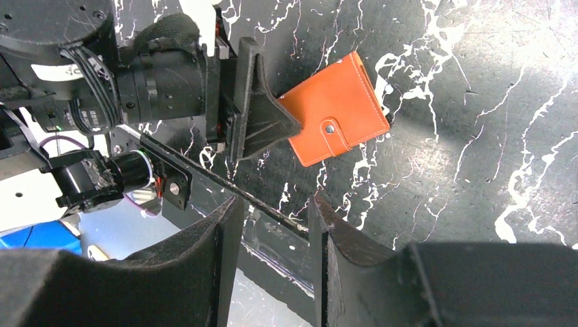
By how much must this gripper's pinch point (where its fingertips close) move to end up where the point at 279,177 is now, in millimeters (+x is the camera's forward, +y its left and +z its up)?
(216, 4, 4)

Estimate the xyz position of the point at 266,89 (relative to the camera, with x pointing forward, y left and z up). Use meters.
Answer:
(0.229, 0.018, 0.060)

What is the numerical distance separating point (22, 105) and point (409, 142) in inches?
11.60

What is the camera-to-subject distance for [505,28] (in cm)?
22.0

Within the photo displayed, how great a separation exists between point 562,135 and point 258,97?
0.765 ft

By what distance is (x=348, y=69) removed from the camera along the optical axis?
0.886 feet

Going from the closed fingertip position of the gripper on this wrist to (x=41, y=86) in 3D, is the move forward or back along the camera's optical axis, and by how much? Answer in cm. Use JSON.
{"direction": "forward", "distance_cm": 2.5}

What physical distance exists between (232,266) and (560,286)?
103mm

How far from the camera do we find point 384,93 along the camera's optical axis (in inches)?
10.87

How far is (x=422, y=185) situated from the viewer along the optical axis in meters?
0.28

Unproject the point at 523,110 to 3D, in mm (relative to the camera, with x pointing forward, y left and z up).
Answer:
(227, -182, 43)

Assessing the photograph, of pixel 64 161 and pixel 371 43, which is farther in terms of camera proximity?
pixel 64 161

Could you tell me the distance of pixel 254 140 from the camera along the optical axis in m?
0.28

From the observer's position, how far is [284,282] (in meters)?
0.41

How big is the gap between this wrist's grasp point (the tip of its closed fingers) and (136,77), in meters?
0.14

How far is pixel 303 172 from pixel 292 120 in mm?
79

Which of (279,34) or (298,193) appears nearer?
(279,34)

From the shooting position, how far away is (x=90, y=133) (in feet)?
0.68

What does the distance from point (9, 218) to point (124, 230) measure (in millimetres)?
297

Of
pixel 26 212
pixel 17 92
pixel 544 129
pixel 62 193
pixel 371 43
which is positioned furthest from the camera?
pixel 62 193

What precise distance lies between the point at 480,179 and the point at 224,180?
0.30m

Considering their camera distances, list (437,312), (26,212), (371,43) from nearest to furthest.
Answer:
(437,312)
(371,43)
(26,212)

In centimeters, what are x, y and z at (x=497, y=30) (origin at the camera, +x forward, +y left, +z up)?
(22.3, -15.8, 10.3)

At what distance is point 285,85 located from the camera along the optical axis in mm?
327

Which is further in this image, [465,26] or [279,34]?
[279,34]

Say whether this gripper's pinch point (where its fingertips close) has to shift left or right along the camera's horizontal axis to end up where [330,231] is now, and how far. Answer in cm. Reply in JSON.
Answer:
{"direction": "right", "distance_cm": 2.1}

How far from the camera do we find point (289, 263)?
39.8 cm
